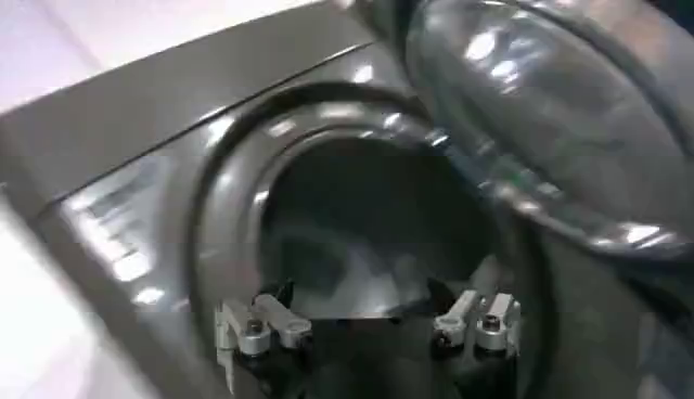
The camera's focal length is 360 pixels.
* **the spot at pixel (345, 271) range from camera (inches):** 21.3
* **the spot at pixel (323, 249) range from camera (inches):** 21.1
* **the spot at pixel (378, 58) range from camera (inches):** 24.4
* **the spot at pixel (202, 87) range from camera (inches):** 19.6
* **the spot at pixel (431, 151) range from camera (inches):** 23.7
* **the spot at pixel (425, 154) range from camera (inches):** 23.7
